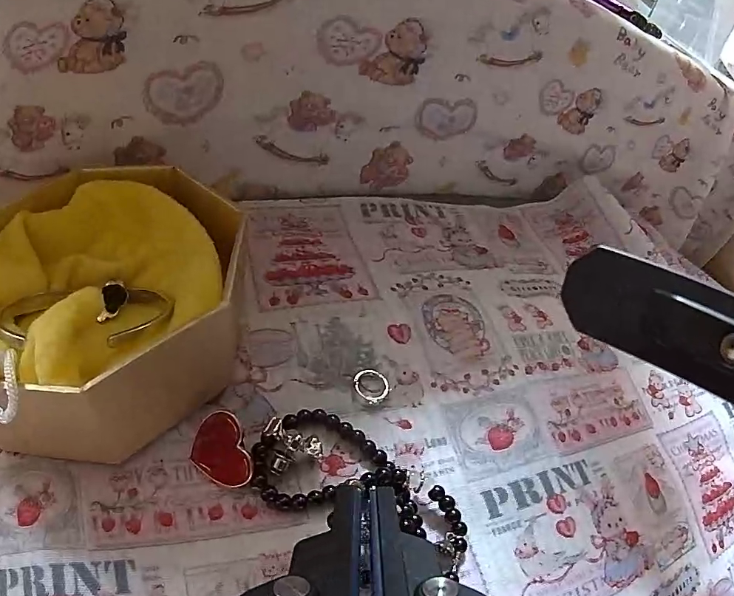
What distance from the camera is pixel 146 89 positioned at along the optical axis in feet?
0.55

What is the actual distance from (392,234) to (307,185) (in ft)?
0.18

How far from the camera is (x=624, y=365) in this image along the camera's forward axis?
21.3cm

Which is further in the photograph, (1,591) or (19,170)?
(19,170)

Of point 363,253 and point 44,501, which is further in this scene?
point 363,253

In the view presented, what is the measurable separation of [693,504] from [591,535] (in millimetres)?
76

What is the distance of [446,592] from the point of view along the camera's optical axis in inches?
2.68

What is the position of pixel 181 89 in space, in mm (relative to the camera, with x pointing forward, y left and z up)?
(175, 80, 96)

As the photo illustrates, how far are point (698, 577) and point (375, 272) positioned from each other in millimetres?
215

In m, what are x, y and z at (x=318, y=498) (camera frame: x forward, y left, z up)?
(0.136, 0.016, -0.064)

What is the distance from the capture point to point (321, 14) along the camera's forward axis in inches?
6.61

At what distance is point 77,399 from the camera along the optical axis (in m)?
0.10

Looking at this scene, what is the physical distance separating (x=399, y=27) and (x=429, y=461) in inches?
7.37

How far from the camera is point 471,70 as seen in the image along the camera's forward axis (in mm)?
211

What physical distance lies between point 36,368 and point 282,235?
0.14 m

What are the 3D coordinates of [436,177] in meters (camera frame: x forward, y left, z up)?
(0.269, -0.042, 0.074)

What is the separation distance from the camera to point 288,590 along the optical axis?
6.7 centimetres

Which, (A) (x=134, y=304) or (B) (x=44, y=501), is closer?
(B) (x=44, y=501)

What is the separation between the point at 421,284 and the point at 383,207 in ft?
0.20

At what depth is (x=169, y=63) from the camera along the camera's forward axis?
0.16 meters

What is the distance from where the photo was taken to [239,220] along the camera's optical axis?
16.1 centimetres
